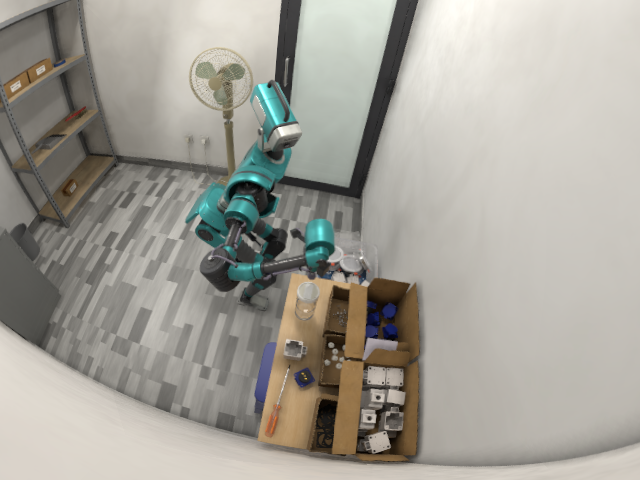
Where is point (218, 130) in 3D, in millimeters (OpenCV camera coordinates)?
(-819, -883, 2112)

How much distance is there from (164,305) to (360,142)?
1.797 m

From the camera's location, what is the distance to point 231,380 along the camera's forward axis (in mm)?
1426

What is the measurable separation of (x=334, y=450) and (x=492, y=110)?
91.4 cm

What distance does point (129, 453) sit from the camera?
0.135 m

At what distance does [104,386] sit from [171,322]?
0.598 metres

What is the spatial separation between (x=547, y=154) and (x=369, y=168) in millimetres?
1927

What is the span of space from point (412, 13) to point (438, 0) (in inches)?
17.81

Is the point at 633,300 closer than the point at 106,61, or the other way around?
the point at 633,300

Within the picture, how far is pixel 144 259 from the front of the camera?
1.813m

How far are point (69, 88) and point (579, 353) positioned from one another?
3510mm

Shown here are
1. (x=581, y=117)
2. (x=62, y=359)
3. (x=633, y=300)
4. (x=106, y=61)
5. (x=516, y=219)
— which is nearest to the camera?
(x=633, y=300)

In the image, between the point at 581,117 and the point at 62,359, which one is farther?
the point at 62,359

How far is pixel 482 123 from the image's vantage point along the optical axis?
58.4 cm

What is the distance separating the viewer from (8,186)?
1352mm

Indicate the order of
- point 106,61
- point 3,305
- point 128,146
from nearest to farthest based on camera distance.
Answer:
point 3,305 → point 106,61 → point 128,146

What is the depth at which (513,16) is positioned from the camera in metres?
0.409

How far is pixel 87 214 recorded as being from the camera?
1972 millimetres

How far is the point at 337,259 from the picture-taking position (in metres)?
1.408

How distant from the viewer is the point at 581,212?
0.909 ft

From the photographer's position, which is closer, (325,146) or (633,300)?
(633,300)

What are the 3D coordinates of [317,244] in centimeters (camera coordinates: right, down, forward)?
(-0.6, 1.0, 64.8)

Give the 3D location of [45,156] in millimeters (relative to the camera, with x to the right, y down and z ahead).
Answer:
(-2123, -646, 1438)
